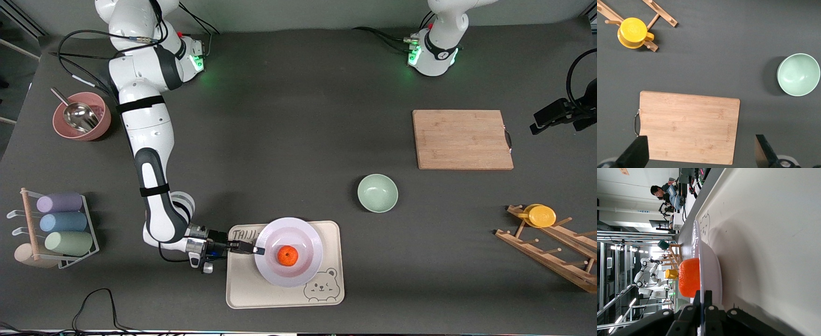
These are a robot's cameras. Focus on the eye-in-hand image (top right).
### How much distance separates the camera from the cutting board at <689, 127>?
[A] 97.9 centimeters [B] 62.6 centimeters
[B]

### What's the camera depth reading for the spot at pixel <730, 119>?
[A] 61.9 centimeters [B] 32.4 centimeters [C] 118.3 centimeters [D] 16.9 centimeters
[A]

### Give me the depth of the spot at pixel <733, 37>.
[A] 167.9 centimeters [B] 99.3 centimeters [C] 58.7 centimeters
[C]

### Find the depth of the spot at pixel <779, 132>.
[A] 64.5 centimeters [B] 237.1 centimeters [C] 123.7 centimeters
[A]

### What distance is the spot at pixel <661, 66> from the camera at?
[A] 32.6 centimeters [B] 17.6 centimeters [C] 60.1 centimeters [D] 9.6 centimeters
[C]

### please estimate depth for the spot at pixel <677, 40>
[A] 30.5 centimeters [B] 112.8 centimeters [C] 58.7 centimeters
[C]

